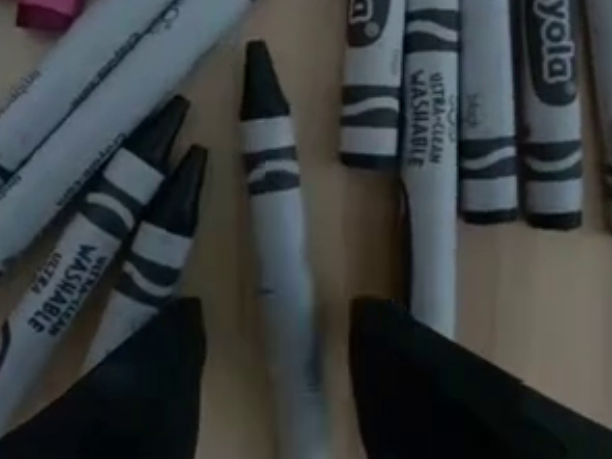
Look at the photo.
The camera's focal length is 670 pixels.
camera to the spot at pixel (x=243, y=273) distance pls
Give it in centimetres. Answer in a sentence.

From where the picture was taken, the spot at pixel (x=243, y=273) is about 11.0 cm away.

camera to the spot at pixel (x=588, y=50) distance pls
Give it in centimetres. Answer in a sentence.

From where the picture was taken, the spot at pixel (x=588, y=50) is about 12.0 cm away.

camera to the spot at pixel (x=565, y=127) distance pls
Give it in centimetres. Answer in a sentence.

From where the picture was taken, the spot at pixel (x=565, y=127) is about 11.4 cm away.

